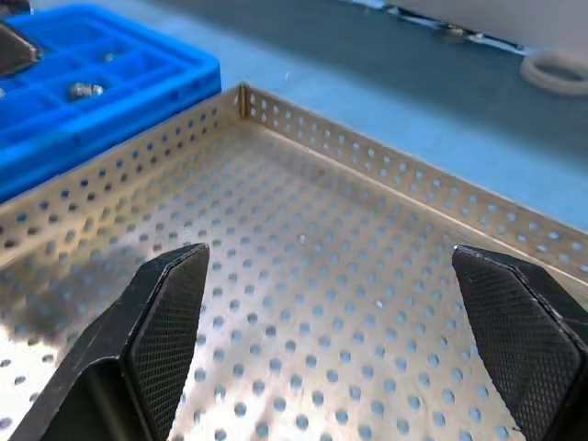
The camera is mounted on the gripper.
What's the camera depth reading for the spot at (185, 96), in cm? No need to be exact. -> 32 centimetres.
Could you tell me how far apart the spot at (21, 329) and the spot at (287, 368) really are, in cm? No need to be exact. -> 15 centimetres.
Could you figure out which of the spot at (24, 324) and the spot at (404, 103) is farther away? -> The spot at (404, 103).
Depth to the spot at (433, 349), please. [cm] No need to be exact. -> 21 centimetres.
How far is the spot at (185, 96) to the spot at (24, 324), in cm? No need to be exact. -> 21 centimetres.
